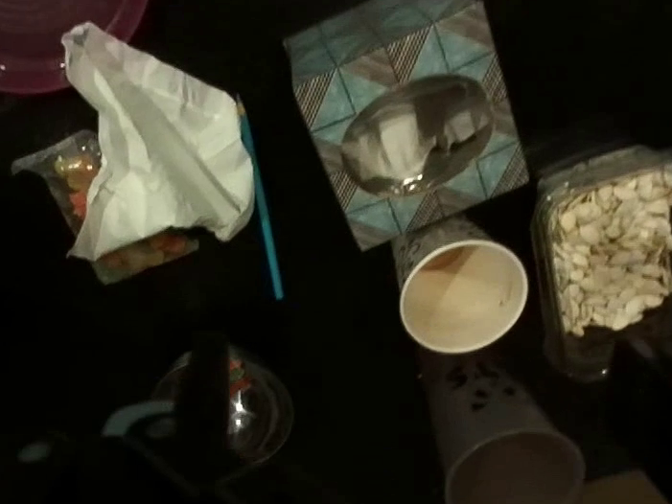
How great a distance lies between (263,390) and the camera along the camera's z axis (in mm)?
600

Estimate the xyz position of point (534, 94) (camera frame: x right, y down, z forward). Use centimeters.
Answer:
(14.7, -11.8, 54.9)

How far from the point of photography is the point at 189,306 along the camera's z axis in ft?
1.942

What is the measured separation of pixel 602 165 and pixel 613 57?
0.079 m

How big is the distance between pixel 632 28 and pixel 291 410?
1.289 ft

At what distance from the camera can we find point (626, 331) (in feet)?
2.056

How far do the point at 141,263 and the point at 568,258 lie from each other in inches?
13.39

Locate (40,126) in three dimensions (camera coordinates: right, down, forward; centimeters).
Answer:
(-21.8, -9.2, 51.0)

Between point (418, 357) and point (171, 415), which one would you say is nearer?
point (171, 415)

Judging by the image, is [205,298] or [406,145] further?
[205,298]

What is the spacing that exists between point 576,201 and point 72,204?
0.384 m

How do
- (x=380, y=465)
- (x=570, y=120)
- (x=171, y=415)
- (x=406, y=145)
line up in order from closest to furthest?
(x=171, y=415), (x=406, y=145), (x=570, y=120), (x=380, y=465)

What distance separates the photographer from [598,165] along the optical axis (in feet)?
1.861

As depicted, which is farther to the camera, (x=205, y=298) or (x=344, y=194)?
(x=205, y=298)

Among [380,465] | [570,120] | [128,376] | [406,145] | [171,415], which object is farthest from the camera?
[380,465]

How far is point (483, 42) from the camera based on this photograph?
39.7 centimetres

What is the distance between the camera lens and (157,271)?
0.574 metres

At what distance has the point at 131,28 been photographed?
470 mm

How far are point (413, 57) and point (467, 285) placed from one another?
0.701ft

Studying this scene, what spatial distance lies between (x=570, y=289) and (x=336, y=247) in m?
0.194

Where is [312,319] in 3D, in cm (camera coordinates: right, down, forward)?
(-2.2, 6.0, 61.5)

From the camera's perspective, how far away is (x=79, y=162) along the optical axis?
499 mm

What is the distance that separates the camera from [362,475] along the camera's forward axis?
2.314 ft
